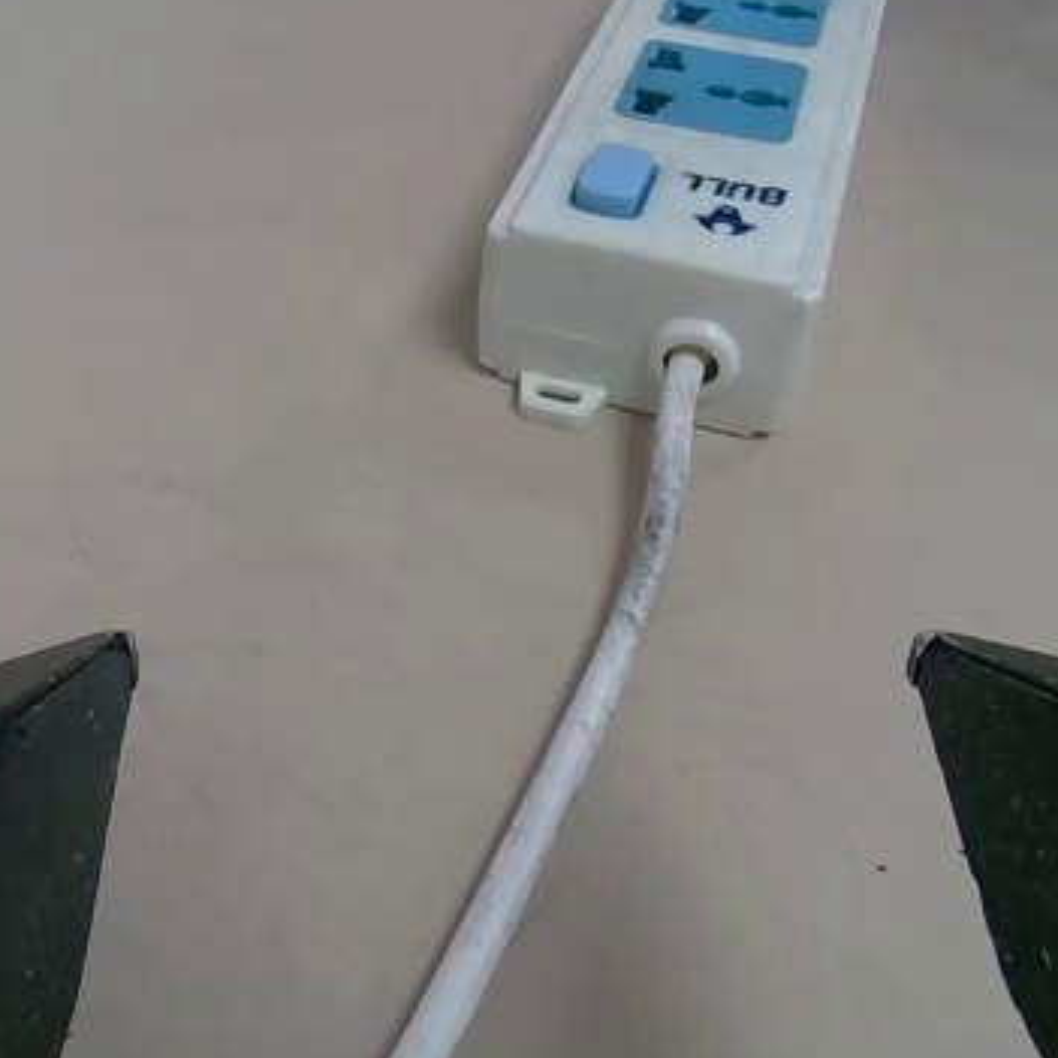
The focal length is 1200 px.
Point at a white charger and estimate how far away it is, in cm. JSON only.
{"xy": [664, 221], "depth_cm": 19.3}
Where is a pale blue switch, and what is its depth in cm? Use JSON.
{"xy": [619, 176], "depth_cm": 19.6}
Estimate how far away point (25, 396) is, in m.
0.220
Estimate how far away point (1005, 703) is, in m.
0.088
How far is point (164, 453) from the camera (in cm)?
20.9
